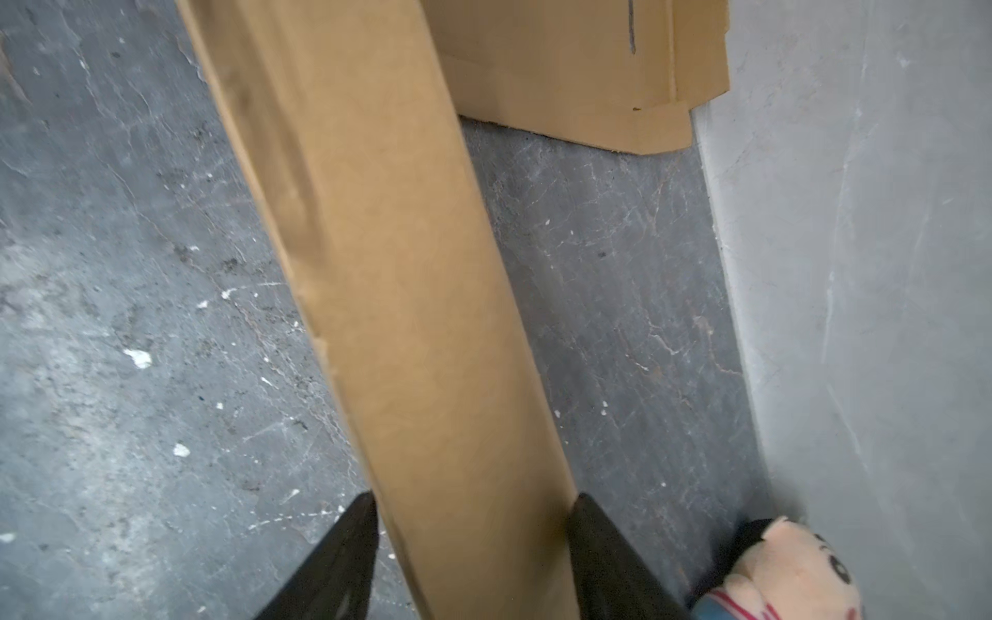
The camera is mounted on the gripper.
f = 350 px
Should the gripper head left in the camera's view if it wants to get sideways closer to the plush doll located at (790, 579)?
no
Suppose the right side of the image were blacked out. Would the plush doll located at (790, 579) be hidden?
yes
